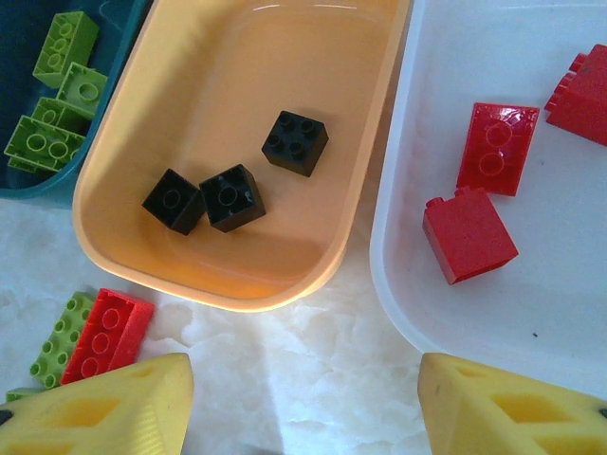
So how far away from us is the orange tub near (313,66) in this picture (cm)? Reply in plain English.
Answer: That's 27.1 centimeters.
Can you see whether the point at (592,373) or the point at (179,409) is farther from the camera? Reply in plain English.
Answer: The point at (592,373) is deeper.
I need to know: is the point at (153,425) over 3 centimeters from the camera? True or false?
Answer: True
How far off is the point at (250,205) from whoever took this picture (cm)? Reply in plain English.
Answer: Around 23.0 centimeters.
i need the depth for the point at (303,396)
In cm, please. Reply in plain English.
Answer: The depth is 21.7 centimeters.
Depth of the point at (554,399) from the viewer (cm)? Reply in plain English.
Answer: Roughly 6.8 centimeters.
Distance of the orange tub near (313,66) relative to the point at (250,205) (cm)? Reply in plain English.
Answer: I get 11.8 centimeters.
